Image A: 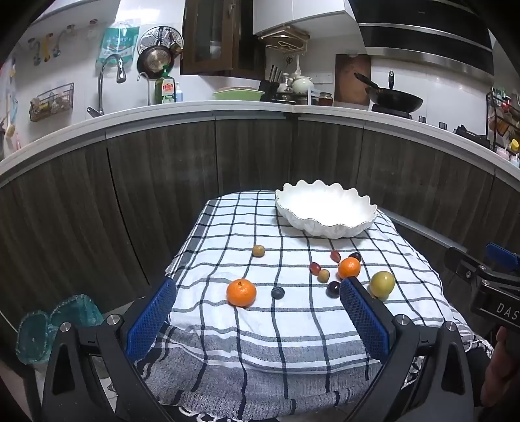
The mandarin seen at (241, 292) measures 4.7cm across.
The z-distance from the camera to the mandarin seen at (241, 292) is 29.1cm.
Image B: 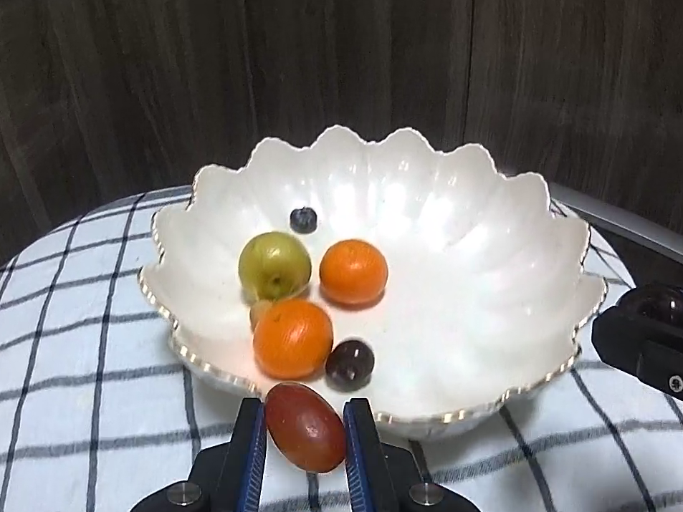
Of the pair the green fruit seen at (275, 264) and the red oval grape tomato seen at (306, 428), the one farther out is the green fruit.
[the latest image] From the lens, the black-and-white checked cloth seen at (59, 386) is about 26.1cm away.
